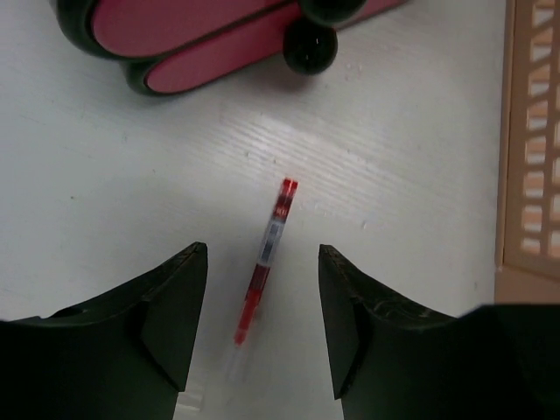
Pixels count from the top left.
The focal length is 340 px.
- fingers to the black knob seen at (310, 43) how far
Answer in inches. Round it. Digits only.
= 4
